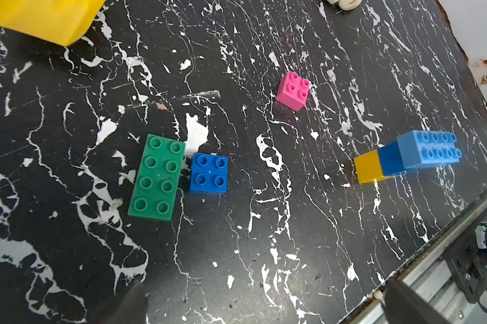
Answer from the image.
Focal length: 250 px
(1) Would the dark blue brick at pixel [208, 172] be too far for the gripper if its fingertips can move just 4 in? Answer in JSON.
Solution: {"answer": true}
(2) Which is closer to the gripper's fingertips, the pink brick at pixel [293, 90] or the green flat brick at pixel [156, 176]? Answer in JSON.
Solution: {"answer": "green flat brick"}
(3) Is the light blue block at pixel [406, 155] within 5 in of the gripper fingertips along a straight line? Answer in JSON.
Solution: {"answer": false}
